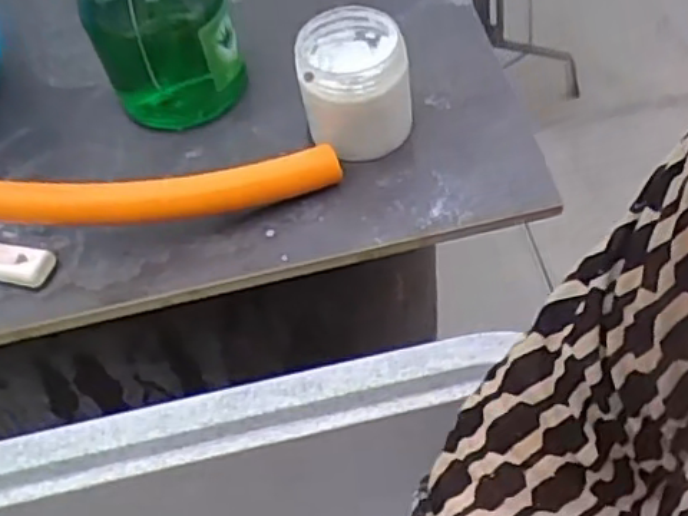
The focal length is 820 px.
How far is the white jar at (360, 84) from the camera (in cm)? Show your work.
Edge pixels: (352, 5), (352, 163)
Actual span ~ 9.6 cm
Span in pixels = 163 - 5 = 158 px
Depth = focal length * actual span / span in pixels = 820 * 9.6 / 158 = 49.8 cm
